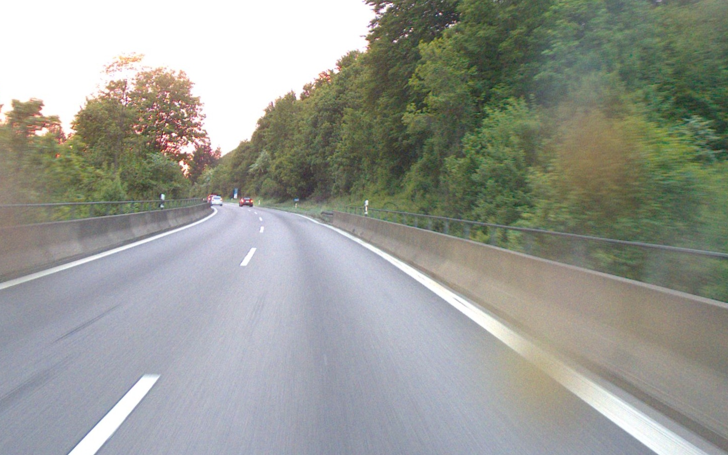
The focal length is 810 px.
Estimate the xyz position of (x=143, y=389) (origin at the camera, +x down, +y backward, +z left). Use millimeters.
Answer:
(1251, -6493, 1788)

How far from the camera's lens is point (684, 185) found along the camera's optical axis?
76.0 ft

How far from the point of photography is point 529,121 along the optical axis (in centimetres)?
3650

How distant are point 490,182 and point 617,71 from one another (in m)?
7.85

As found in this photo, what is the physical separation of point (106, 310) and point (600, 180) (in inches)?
734

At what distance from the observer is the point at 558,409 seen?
6.25 meters

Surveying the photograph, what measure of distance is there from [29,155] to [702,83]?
113 feet

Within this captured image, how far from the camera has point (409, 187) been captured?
56.9m

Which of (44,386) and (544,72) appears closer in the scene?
(44,386)

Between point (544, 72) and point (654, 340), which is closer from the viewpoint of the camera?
point (654, 340)

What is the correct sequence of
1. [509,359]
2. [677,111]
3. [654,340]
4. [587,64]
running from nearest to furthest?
[654,340]
[509,359]
[587,64]
[677,111]

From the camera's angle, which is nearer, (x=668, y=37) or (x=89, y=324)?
(x=89, y=324)

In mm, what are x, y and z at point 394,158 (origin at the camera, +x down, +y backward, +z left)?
(-5568, -67960, -2579)

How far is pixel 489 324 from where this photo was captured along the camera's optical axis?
10.2 metres

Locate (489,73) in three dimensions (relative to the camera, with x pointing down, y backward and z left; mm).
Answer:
(-9992, -54807, -8472)

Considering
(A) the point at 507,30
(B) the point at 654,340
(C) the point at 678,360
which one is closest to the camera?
(C) the point at 678,360

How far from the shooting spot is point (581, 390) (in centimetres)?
675

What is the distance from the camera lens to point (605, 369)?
753 centimetres

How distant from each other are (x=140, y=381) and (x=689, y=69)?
4318 cm

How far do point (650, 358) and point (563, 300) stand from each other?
8.17 feet

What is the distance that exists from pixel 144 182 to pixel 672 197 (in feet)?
203

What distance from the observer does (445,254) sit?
16.8 m

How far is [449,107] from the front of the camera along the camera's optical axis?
46745 millimetres
